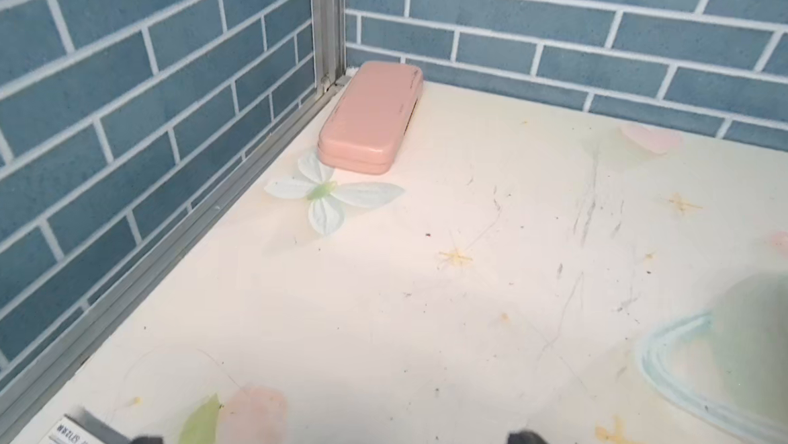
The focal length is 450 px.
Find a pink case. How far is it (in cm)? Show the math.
Pixel: (363, 133)
Edge pixels: (338, 103), (406, 129)
Apparent span = √((406 − 338)² + (129 − 103)²) = 73 px
Actual span ≈ 7.2 cm
Depth = focal length × actual span ÷ apparent span = 450 × 7.2 ÷ 73 = 44.4 cm
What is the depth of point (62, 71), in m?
0.287
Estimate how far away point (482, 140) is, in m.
0.429
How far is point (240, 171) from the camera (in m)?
0.454
